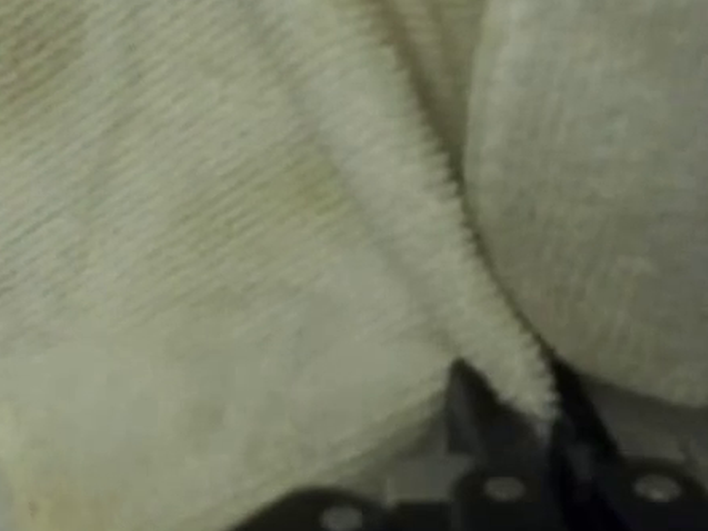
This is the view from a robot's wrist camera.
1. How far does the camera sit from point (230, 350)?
Maybe 0.176 m.
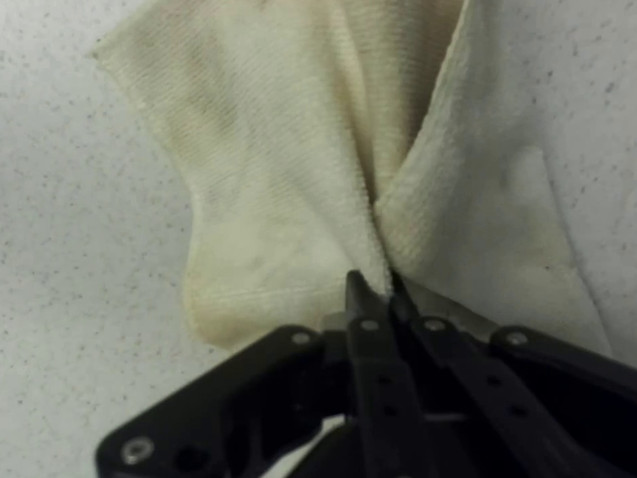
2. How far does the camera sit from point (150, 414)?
Maybe 0.093 m.
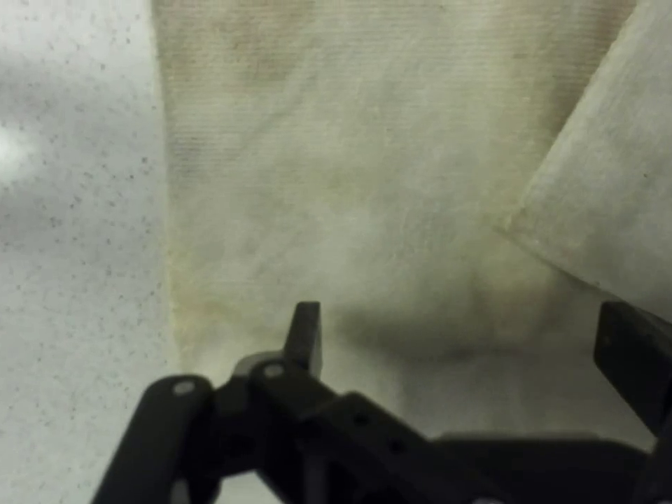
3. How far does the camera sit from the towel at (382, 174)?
Maybe 0.181 m.
